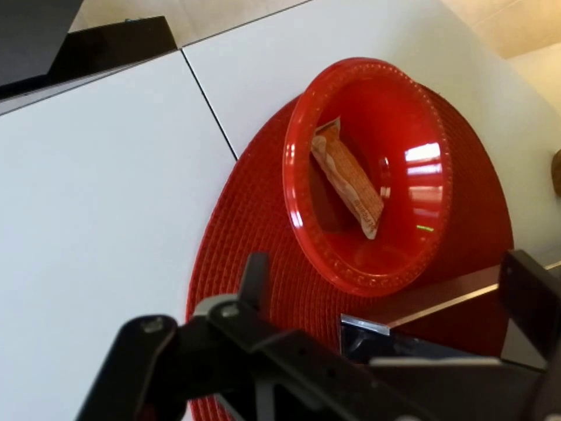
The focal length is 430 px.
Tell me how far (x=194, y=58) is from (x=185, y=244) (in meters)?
0.104

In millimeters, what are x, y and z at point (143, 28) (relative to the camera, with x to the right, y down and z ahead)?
(-247, -330, 798)

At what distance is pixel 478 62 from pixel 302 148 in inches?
10.92

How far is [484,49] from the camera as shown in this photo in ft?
1.346

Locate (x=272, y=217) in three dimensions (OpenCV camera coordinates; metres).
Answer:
(-0.005, 0.004, 0.269)

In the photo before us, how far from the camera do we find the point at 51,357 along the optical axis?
0.677 feet

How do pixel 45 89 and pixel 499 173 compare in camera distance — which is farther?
pixel 45 89

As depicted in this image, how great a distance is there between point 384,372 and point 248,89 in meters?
0.210

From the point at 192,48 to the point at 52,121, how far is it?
0.274ft

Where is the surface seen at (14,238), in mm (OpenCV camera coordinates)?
(-119, 13, 200)

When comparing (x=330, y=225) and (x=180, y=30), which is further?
(x=180, y=30)

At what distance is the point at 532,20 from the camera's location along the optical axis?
6.223ft

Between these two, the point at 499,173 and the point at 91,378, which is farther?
the point at 499,173

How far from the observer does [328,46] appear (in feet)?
0.987

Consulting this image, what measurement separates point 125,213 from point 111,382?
0.477ft

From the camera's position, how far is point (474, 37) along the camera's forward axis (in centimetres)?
39.9

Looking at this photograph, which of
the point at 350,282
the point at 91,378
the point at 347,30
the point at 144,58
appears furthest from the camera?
the point at 144,58

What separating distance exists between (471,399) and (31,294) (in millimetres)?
193

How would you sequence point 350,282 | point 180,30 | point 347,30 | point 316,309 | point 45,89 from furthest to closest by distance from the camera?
1. point 180,30
2. point 45,89
3. point 347,30
4. point 316,309
5. point 350,282

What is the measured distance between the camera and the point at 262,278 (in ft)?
0.448

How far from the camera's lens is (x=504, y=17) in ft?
5.789

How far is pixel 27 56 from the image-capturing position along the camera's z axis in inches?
22.56

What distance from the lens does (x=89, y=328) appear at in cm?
21.6
